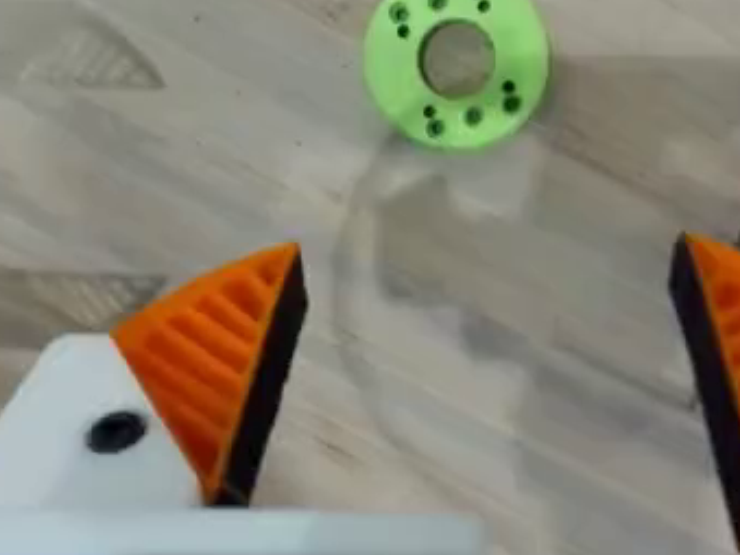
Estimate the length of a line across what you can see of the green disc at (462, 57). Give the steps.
Physical size: about 8.8 cm
Endpoints: (365, 57), (548, 57)
Apparent size = 548 - 365 = 183 px
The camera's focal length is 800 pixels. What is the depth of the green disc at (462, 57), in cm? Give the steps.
Distance = focal length * physical size / apparent size = 800 * 8.8 / 183 = 38.5 cm
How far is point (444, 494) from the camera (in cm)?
44.1
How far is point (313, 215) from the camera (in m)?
0.416
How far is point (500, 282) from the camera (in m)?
0.420
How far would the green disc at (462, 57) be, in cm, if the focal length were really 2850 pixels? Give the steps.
Distance = focal length * physical size / apparent size = 2850 * 8.8 / 183 = 137.0 cm
